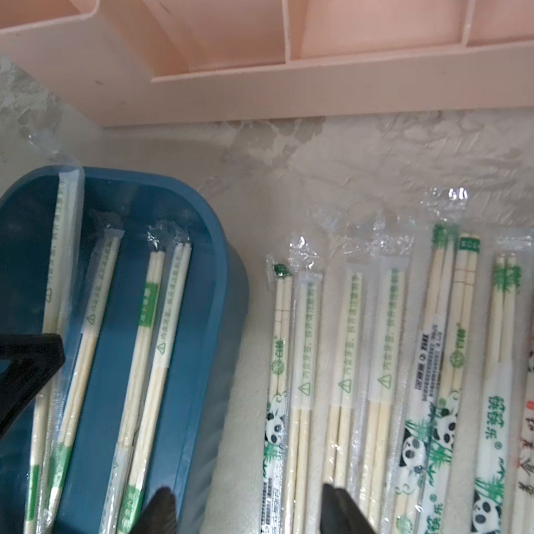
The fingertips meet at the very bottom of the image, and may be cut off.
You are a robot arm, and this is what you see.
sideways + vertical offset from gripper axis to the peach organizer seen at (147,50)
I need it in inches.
2.3 inches to the left, 4.5 inches up
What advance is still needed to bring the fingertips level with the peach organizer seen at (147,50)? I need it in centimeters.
around 18.2 centimeters
